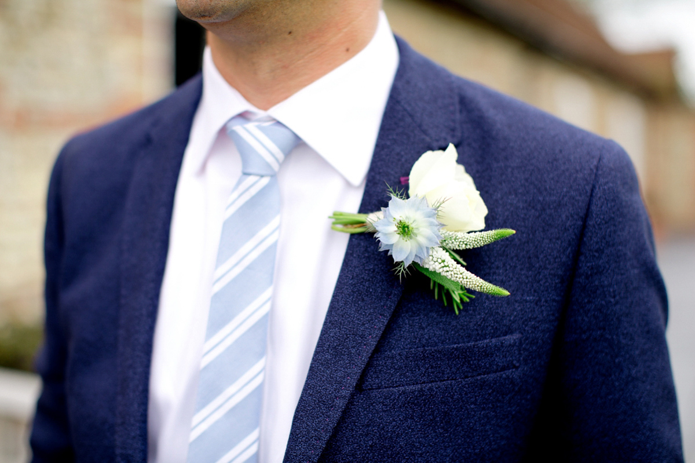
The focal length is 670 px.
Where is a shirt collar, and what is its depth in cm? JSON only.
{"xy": [321, 105], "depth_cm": 56.3}
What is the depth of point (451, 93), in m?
0.60
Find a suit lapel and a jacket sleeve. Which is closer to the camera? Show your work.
Suit lapel: at (146, 263), depth ~ 59.3 cm
Jacket sleeve: at (612, 338), depth ~ 52.5 cm
Compare the depths: 52.5 < 59.3
Answer: jacket sleeve
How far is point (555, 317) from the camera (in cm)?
53.0
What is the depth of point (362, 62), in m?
0.57
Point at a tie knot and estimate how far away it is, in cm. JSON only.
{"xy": [261, 145], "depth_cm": 55.8}
